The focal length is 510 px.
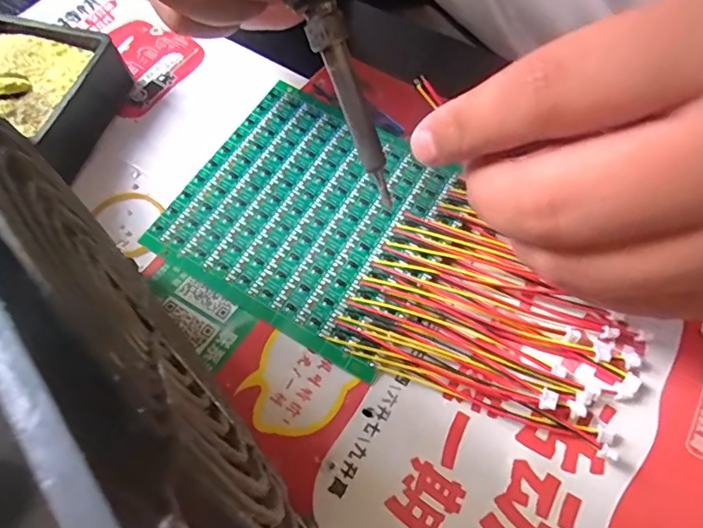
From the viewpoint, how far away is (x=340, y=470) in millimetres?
154

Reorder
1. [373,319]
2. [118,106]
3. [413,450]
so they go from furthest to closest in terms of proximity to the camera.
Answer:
[118,106] → [373,319] → [413,450]

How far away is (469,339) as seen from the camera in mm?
178

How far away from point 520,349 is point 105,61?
0.202 m

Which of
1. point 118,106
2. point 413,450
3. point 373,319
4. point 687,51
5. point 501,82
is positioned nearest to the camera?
point 687,51

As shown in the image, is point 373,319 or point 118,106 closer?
point 373,319

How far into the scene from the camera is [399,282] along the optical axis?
0.605ft

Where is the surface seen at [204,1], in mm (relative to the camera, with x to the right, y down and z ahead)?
(-47, -85, 162)

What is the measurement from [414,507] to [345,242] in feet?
0.301

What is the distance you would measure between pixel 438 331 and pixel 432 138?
6.8 cm

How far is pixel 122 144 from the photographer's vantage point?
0.220 meters

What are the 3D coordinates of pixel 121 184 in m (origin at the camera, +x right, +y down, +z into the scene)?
(-0.096, -0.033, 0.208)

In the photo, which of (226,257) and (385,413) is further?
(226,257)

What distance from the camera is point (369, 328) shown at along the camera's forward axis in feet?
0.579

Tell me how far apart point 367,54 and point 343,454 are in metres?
0.249

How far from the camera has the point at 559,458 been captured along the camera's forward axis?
0.524ft

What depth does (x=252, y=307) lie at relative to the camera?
0.179m

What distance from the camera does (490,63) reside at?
32.5 centimetres

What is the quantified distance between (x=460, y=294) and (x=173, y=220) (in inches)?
4.36

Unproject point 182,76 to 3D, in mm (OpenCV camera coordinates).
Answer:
(-81, -90, 241)

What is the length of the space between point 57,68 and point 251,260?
127 millimetres

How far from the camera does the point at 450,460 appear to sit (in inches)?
6.20
